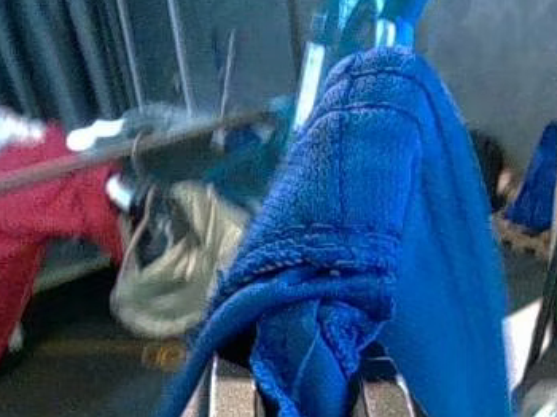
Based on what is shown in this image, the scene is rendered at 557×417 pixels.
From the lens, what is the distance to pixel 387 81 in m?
0.127

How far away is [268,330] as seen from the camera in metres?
0.085

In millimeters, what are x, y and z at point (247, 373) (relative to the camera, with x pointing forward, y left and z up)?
(80, 4, -21)

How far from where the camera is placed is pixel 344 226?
9.8 centimetres

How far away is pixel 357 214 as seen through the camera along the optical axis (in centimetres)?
10.0

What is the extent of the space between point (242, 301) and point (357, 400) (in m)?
0.021

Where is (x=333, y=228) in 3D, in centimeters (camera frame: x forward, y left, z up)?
(9.9, -0.8, -0.3)

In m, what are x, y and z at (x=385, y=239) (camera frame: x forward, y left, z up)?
(0.097, -0.016, -0.005)

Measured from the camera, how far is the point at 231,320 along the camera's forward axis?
88 mm

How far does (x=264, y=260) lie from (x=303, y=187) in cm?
1.9

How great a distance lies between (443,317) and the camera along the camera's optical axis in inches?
4.82

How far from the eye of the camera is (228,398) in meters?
0.075

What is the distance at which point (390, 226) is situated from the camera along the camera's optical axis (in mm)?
100

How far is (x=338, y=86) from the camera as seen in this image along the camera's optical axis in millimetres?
128
